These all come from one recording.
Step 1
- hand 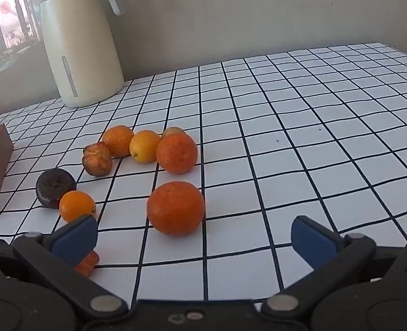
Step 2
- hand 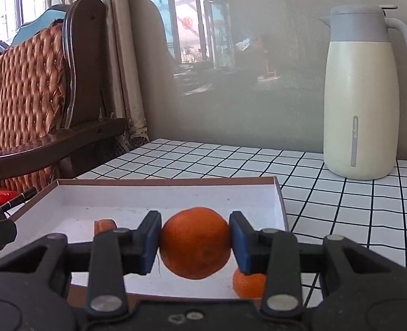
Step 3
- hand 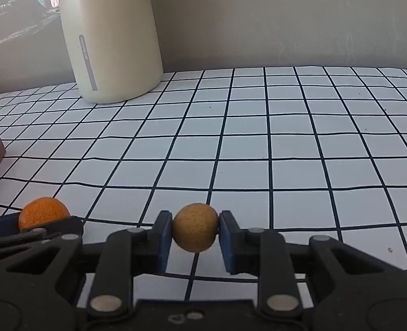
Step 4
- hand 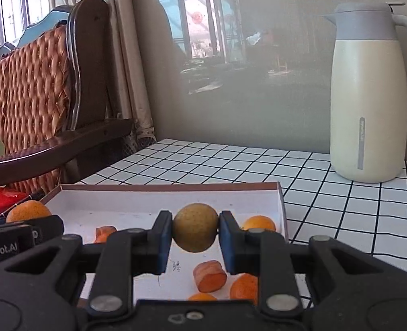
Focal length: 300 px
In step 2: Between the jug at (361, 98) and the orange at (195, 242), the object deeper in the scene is the jug.
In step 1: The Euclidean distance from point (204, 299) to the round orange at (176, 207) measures 2.6 in.
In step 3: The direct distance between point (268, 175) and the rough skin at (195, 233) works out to 4.9 in.
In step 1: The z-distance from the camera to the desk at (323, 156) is 10.7 in.
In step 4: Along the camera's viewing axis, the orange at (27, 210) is 7.7 in out.
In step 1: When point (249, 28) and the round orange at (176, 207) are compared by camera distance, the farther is point (249, 28).
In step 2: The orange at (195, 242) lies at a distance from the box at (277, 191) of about 9.8 in.
